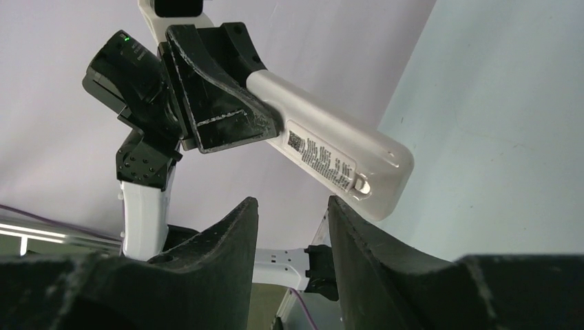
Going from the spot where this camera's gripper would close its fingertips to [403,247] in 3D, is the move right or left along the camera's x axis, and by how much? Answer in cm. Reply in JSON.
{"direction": "right", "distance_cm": 3.1}

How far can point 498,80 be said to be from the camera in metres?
0.448

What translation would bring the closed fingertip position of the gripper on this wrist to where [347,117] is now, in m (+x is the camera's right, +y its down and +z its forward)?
(0.030, -0.045, 0.018)

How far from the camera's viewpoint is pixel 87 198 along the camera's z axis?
0.758m

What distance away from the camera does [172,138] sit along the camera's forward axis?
13.43 inches

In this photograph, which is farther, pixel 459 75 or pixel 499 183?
pixel 459 75

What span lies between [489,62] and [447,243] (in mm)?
299

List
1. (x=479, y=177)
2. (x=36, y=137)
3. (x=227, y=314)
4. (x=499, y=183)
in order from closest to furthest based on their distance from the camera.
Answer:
(x=227, y=314)
(x=499, y=183)
(x=479, y=177)
(x=36, y=137)

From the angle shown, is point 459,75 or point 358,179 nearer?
point 358,179

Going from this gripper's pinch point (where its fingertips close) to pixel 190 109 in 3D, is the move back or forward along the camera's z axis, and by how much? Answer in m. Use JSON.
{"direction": "forward", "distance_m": 0.079}

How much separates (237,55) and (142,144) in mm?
167

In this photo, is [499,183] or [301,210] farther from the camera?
[301,210]

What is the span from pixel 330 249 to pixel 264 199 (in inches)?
12.46

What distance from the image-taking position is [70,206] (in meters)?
0.759

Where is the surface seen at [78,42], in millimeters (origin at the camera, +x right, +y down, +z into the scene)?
(-463, -266, 627)

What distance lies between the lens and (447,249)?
17.76 inches

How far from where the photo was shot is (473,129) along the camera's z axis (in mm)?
467

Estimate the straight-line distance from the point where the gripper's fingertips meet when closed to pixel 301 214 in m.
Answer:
0.750

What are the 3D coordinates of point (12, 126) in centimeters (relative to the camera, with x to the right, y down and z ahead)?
(-64.1, -9.0, 66.8)

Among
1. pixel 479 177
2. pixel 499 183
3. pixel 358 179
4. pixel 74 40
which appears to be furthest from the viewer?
pixel 74 40

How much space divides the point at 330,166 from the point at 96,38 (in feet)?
2.281

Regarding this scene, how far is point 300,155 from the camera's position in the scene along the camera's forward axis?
191 millimetres

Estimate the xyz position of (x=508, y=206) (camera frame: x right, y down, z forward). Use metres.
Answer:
(0.278, 0.052, 0.380)

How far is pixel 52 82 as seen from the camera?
648 millimetres

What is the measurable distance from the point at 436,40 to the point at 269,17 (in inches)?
14.52

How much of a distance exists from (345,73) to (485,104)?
36.7cm

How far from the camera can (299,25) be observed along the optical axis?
69.1 centimetres
